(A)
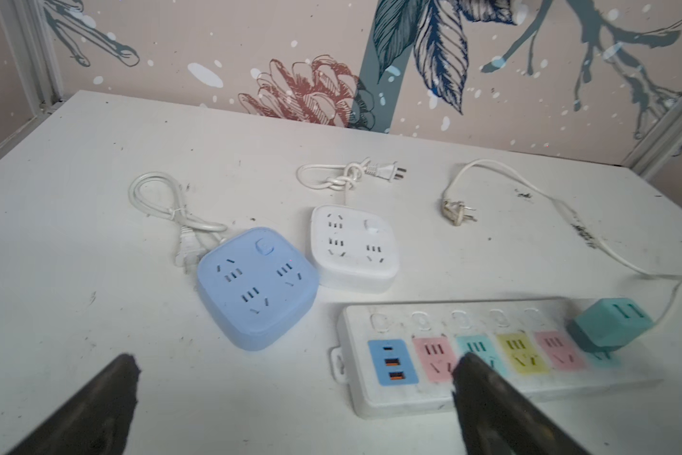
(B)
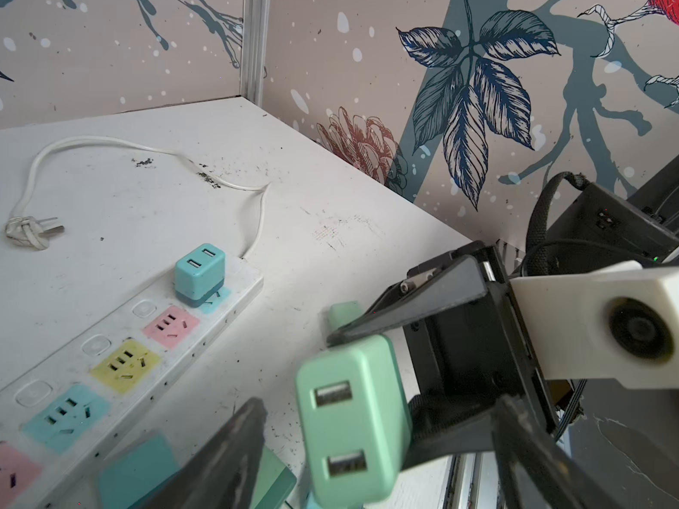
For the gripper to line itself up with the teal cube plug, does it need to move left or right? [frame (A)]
right
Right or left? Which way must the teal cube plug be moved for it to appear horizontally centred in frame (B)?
right
